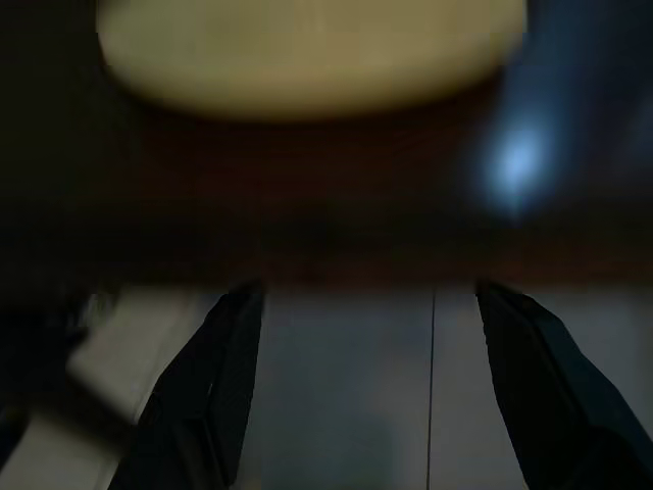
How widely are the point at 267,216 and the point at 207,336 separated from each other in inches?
1.08

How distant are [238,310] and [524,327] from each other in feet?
0.192

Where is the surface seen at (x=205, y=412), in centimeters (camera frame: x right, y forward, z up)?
(-1.9, 6.5, -2.8)

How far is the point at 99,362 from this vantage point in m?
0.834

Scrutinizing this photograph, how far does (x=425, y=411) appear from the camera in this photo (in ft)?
2.300

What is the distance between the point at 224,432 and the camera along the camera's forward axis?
73mm

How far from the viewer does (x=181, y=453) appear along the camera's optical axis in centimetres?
6.3

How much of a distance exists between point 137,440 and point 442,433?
0.712m

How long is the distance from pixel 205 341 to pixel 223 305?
13 millimetres

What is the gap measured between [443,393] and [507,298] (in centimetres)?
69.7

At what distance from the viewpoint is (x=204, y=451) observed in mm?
67

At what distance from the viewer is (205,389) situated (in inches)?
2.70

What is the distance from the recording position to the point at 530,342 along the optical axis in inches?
3.09

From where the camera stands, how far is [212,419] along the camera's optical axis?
67 mm

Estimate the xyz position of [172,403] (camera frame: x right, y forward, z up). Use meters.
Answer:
(-0.025, 0.066, -0.027)

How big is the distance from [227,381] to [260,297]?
1.00 inches

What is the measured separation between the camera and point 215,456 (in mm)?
69

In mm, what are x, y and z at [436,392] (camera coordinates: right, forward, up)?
(191, 720, -270)
